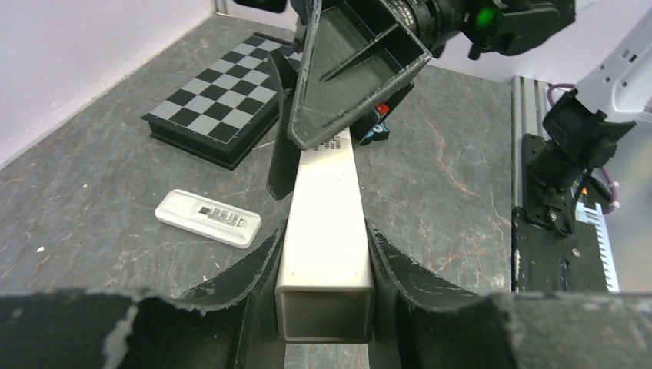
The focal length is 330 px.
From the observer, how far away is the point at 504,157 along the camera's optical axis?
55.7cm

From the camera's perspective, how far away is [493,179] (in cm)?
52.4

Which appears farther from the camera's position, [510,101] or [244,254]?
[510,101]

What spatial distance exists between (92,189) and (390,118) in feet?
1.555

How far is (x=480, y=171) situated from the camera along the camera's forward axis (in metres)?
0.532

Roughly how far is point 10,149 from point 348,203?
0.595 meters

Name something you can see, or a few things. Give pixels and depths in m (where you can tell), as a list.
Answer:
- long plain white bar [327, 223]: 0.121 m
- remote control [207, 217]: 0.412 m
- batteries [380, 129]

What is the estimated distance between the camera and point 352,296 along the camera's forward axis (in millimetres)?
98

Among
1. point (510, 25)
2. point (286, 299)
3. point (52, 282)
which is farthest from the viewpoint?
point (52, 282)

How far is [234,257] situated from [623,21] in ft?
2.557

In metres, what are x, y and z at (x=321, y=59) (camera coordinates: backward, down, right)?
(-0.160, -0.061, -0.005)

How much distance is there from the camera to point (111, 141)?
0.511 m

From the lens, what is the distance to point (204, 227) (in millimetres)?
409

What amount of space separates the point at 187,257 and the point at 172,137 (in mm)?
201

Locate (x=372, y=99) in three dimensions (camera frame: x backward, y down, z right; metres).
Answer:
(-0.156, -0.040, 0.019)

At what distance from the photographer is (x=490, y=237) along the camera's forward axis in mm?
453

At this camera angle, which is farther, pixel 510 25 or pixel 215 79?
pixel 215 79

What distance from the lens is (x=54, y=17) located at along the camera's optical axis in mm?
497
